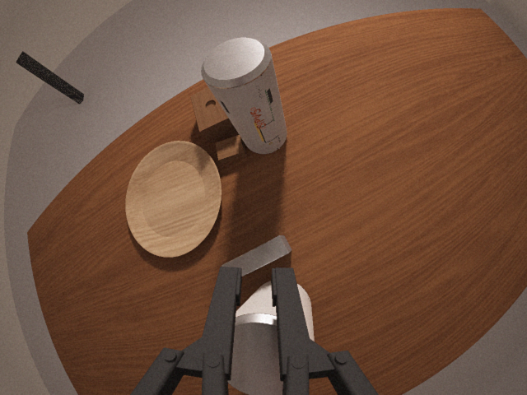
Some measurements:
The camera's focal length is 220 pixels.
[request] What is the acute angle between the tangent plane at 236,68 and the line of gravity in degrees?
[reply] 90
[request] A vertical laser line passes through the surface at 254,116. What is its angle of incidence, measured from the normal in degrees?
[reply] 90
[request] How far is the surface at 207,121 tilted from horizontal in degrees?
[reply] 0
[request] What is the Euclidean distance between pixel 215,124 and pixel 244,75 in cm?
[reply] 12
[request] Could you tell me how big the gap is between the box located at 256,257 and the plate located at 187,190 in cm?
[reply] 4
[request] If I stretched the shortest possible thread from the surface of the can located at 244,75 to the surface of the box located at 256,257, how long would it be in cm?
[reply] 10
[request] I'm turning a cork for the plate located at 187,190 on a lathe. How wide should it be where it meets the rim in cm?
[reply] 15
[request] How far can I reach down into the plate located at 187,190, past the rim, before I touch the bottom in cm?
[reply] 1
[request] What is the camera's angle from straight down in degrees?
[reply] 15
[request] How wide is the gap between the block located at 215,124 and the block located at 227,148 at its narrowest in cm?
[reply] 1
